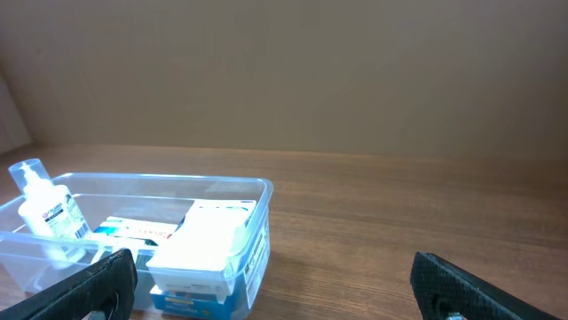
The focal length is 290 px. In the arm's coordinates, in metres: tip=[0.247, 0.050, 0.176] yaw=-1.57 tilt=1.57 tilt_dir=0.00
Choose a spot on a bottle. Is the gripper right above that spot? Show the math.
Bottle: pixel (44, 213)
Going straight down, the gripper lands: below the picture
Gap right in the picture ~ -0.285 m
Gap up in the picture ~ 0.202 m
Picture right, in the arm's axes = (cos(yaw), sin(yaw)) = (cos(-1.57), sin(-1.57)) = (0.001, -1.000)
Picture up, in the arm's axes = (-sin(yaw), cos(yaw)) = (1.000, 0.001)
Move = gap right * picture right + gap up * picture up = -0.285 * (0.001, -1.000) + 0.202 * (1.000, 0.001) = (0.202, 0.285) m
Target = tip + move = (0.247, 0.050) + (0.202, 0.285) = (0.449, 0.335) m
Length of the move = sqrt(0.202**2 + 0.285**2) = 0.349 m
Lined up (within 0.02 m)? 0.349 >= 0.02, so no
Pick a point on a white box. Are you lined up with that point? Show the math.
White box: pixel (204, 240)
Going straight down, the gripper lands: below the picture
Gap right in the picture ~ -0.083 m
Gap up in the picture ~ 0.150 m
Picture right, in the arm's axes = (cos(yaw), sin(yaw)) = (cos(-1.57), sin(-1.57)) = (0.001, -1.000)
Picture up, in the arm's axes = (-sin(yaw), cos(yaw)) = (1.000, 0.001)
Move = gap right * picture right + gap up * picture up = -0.083 * (0.001, -1.000) + 0.150 * (1.000, 0.001) = (0.150, 0.083) m
Target = tip + move = (0.247, 0.050) + (0.150, 0.083) = (0.397, 0.133) m
Length of the move = sqrt(0.150**2 + 0.083**2) = 0.171 m
Lined up (within 0.02 m)? 0.171 >= 0.02, so no
